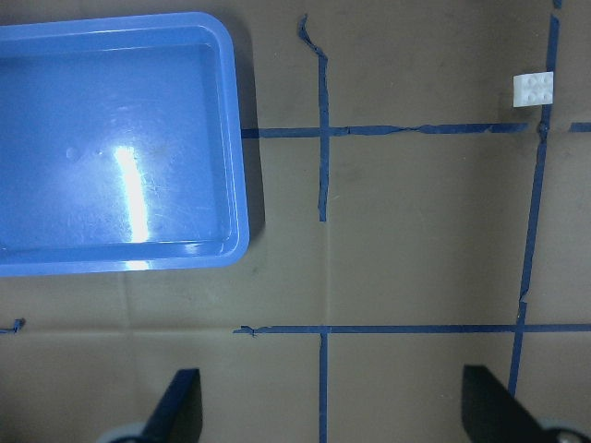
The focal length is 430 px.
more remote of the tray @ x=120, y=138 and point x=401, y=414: point x=401, y=414
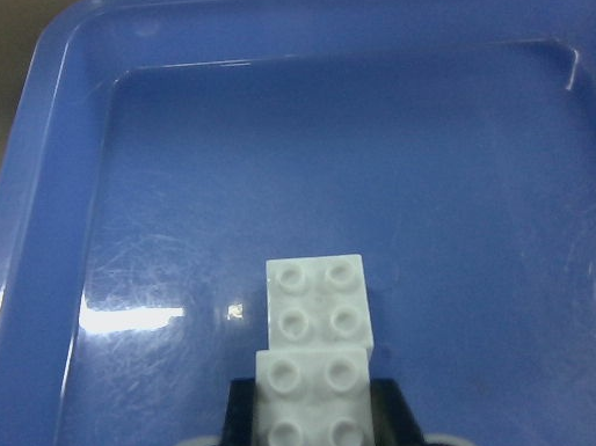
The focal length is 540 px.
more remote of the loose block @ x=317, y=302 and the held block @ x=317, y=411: loose block
